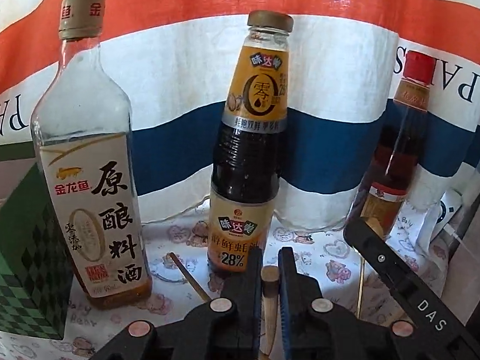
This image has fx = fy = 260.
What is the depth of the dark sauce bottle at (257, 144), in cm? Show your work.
Actual size: about 5.1 cm
Edges: (217, 140), (282, 147)
Size in the image = sqrt((282 - 217)^2 + (147 - 140)^2) = 65 px
Distance from the camera = focal length * actual size / size in the image = 260 * 5.1 / 65 = 20.4 cm
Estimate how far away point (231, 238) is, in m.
0.23
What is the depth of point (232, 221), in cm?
21.9
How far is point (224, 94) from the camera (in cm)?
21.2
